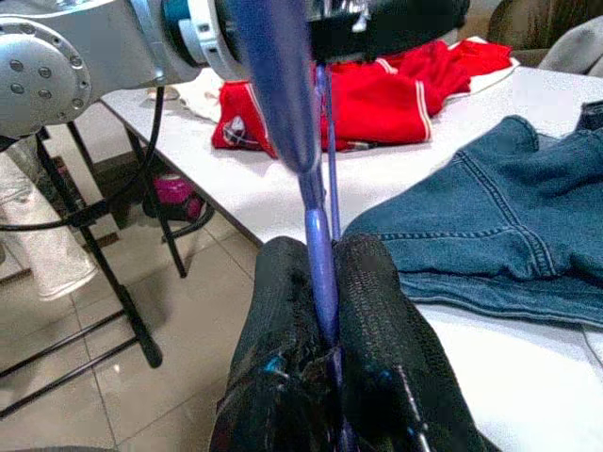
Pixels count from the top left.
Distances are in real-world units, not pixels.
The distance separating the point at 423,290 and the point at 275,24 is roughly 0.254 meters.
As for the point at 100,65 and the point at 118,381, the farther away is the point at 118,381.
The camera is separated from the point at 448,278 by 0.281 meters.
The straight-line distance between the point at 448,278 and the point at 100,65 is 0.264 meters.
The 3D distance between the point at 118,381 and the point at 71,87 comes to 0.972 meters.
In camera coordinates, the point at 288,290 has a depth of 0.072 meters.
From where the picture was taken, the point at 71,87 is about 0.211 meters away.
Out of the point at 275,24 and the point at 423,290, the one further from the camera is the point at 423,290.
